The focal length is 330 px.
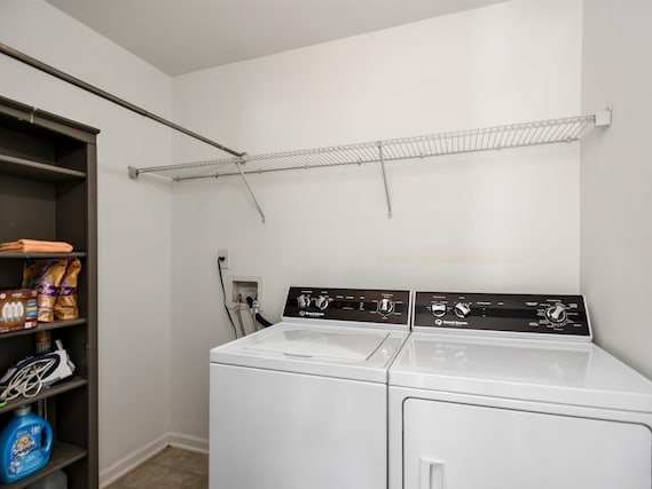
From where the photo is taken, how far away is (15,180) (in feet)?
5.27

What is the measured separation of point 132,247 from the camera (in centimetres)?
222

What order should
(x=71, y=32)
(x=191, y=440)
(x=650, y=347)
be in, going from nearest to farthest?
(x=650, y=347) < (x=71, y=32) < (x=191, y=440)

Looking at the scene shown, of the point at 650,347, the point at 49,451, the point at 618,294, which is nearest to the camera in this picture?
the point at 650,347

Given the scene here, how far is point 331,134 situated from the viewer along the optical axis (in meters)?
2.08

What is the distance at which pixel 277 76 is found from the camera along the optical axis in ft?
7.32

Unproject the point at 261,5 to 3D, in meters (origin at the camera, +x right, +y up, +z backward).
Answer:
(-0.35, 1.29, -1.78)

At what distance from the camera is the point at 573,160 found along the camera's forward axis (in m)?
1.62

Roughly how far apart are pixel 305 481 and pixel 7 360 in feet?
4.93

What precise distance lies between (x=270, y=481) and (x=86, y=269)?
50.8 inches

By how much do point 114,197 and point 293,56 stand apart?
4.84ft

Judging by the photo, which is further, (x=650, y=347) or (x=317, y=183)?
(x=317, y=183)

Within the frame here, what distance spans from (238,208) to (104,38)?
4.29ft

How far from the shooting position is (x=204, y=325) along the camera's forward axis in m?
2.39

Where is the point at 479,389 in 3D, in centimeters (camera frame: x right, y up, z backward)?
(47, -44, -100)

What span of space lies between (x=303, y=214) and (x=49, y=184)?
4.46ft

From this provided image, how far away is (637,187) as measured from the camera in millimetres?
1138

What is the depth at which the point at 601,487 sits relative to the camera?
89 cm

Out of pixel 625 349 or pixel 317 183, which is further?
pixel 317 183

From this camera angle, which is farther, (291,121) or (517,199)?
(291,121)

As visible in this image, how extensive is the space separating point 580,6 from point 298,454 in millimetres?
2372

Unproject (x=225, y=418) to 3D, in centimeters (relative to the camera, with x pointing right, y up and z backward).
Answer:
(-39, -68, -129)

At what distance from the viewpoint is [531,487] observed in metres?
0.94
